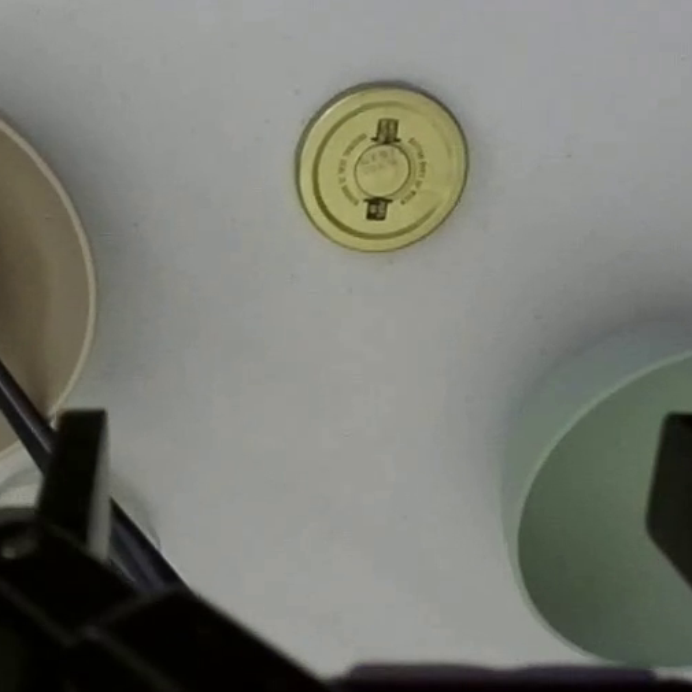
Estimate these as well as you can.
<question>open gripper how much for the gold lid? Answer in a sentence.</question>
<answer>The gold lid is approximately 0.065 m in width.</answer>
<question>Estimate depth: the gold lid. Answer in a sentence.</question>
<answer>The camera is separated from the gold lid by 0.385 m.</answer>
